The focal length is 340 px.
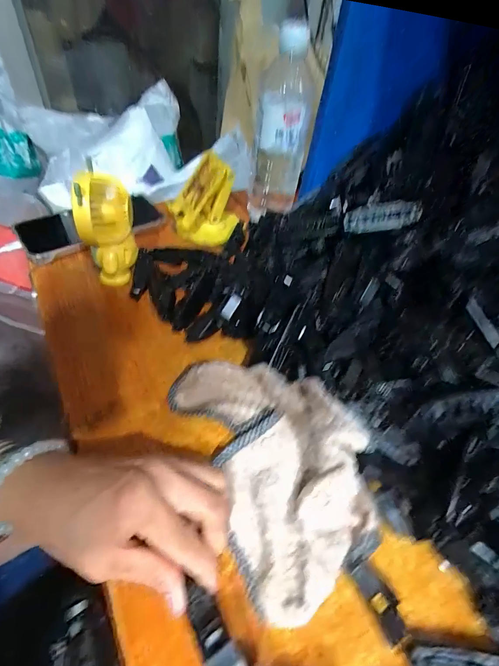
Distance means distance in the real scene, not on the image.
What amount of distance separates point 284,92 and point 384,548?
1.472ft

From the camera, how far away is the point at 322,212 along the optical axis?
369 mm

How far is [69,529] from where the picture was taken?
17.2 cm

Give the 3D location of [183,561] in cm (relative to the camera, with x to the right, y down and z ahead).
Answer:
(-3.7, 12.6, 18.5)

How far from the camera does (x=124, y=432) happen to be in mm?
265

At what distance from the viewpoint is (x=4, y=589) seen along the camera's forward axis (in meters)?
0.550

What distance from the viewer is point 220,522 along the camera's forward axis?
19.3 cm

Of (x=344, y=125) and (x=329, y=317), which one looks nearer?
(x=329, y=317)

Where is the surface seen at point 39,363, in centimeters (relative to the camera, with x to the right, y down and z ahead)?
(-37.6, 5.5, 60.1)

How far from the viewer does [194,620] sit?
19.8 centimetres

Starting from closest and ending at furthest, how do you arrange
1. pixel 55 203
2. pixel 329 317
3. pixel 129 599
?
1. pixel 129 599
2. pixel 329 317
3. pixel 55 203

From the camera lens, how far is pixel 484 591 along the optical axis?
21.1 cm

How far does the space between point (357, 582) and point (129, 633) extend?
0.455ft

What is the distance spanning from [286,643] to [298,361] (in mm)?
185

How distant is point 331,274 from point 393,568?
0.241 meters

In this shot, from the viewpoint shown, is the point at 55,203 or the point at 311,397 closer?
the point at 311,397

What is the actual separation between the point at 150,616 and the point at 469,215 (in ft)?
1.272

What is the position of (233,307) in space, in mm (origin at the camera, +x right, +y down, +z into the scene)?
(-16, -25, 322)

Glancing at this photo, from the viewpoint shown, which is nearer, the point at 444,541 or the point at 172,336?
the point at 444,541

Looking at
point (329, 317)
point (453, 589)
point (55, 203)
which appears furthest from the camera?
point (55, 203)

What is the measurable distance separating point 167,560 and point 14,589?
582 millimetres

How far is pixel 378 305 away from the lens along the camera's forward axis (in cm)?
30.3

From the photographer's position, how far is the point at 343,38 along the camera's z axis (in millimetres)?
316
